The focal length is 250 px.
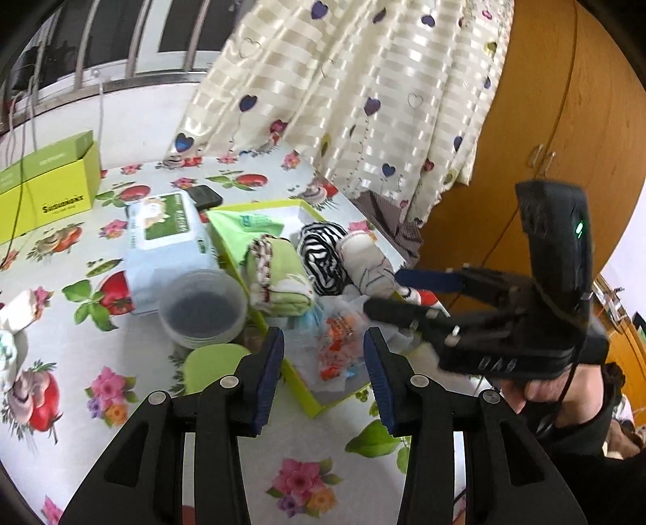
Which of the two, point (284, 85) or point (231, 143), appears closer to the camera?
point (284, 85)

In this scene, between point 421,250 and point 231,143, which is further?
point 421,250

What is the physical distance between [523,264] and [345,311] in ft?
2.92

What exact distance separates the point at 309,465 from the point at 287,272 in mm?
170

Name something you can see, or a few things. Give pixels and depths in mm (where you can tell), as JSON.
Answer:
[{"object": "black-and-white striped roll", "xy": [323, 258], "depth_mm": 279}, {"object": "folded green towel", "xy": [279, 274], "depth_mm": 219}, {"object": "floral tablecloth", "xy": [81, 355]}, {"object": "cream sock roll", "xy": [365, 260], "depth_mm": 257}, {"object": "crinkled orange-printed packet", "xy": [337, 347], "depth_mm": 176}, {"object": "clear plastic tub", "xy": [202, 309]}]

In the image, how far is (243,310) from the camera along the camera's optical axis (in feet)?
0.58

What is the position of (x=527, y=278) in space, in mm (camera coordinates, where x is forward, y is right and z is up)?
(150, 168, -6)

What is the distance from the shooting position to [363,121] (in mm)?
663

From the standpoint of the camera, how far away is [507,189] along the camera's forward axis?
0.69 metres

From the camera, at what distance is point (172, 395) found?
6.25 inches

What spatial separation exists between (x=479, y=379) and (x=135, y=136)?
0.78m

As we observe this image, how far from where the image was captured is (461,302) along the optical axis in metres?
0.93

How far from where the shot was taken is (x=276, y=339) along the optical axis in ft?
0.36

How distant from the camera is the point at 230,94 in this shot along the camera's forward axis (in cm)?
41.0

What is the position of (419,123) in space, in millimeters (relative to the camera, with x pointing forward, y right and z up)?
(634, 309, 462)

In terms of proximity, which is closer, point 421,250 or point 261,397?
point 261,397

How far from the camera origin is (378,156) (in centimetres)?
74.8

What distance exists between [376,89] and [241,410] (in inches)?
32.07
